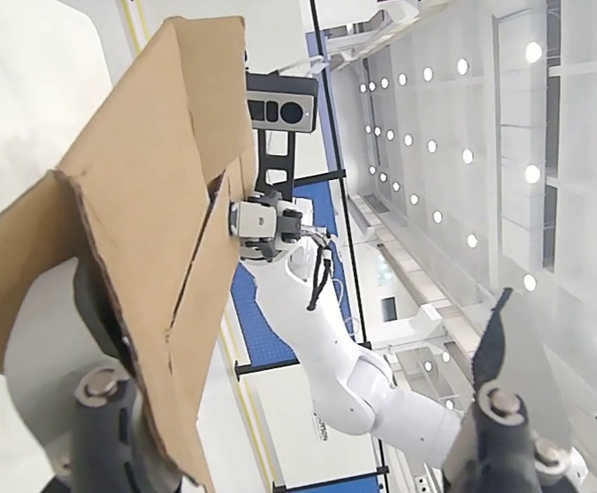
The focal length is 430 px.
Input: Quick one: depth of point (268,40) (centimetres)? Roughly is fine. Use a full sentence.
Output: The depth of point (268,40) is 283 centimetres.
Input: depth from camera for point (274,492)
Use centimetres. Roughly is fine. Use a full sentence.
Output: Measured from the camera, point (274,492) is 348 centimetres away.
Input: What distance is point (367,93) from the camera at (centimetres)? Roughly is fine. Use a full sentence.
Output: The z-distance from the camera to point (367,93) is 722 centimetres.
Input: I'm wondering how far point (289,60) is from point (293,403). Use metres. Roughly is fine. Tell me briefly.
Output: Straight-line distance, point (293,403) to point (289,60): 2.61 metres.
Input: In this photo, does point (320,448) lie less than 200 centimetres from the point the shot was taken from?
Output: No.
